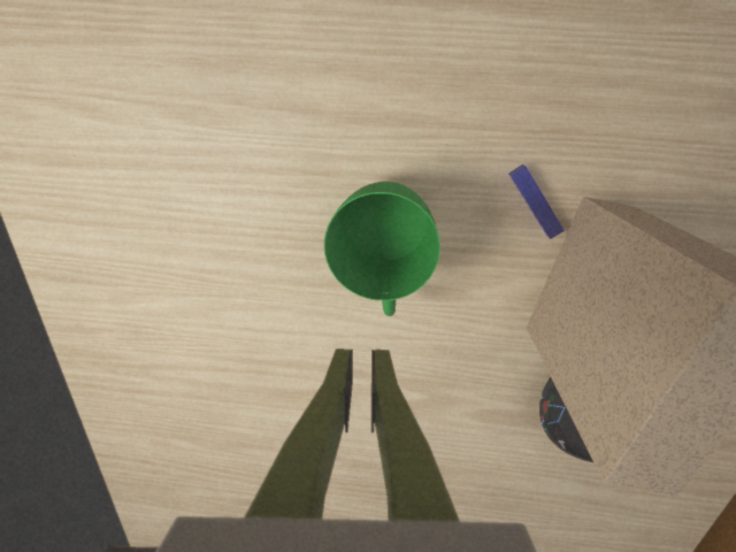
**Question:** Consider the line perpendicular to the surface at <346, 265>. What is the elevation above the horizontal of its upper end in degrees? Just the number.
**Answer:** 4

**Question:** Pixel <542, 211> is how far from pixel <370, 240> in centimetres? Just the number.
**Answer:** 15

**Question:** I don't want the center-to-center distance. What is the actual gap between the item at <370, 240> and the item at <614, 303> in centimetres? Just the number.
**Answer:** 12

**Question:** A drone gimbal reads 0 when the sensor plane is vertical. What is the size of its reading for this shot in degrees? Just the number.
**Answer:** 64

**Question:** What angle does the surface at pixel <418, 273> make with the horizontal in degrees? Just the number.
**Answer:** 87

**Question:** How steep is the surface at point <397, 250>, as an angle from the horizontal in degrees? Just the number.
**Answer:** 0

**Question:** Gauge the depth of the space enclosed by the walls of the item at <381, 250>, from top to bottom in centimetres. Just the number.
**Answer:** 7

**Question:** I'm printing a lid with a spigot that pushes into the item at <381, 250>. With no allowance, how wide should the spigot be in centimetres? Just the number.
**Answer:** 8

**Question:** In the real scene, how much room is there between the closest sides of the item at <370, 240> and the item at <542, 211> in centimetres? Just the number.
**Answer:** 7

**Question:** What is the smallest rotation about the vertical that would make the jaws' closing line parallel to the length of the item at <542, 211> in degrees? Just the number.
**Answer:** 52

